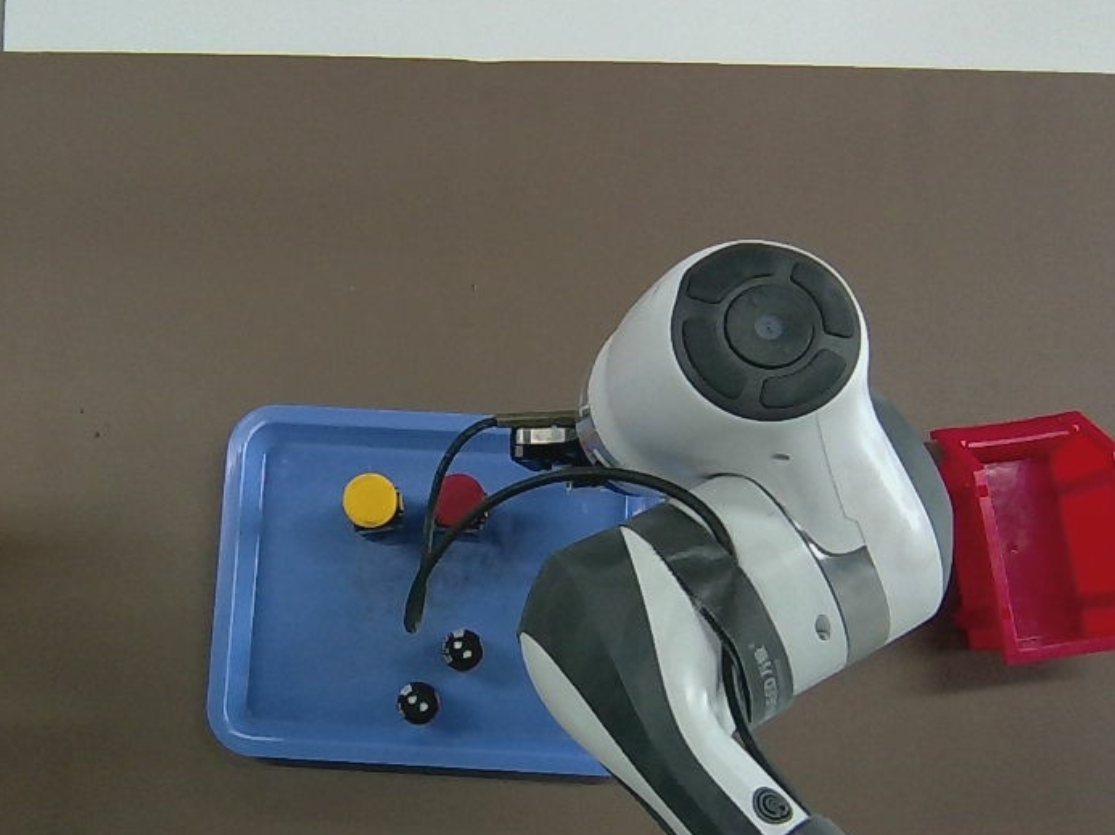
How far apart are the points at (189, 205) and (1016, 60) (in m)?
0.682
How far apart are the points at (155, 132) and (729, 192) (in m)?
0.465
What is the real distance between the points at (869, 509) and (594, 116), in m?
0.574
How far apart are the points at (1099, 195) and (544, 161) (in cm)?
44.6
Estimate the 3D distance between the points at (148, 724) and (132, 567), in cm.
12.2
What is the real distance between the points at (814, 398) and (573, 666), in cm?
13.5
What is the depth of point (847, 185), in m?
0.888
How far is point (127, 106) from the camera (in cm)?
89.0
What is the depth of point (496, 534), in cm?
85.4
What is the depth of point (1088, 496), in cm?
82.0
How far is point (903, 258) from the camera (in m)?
0.882
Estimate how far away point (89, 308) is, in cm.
88.0
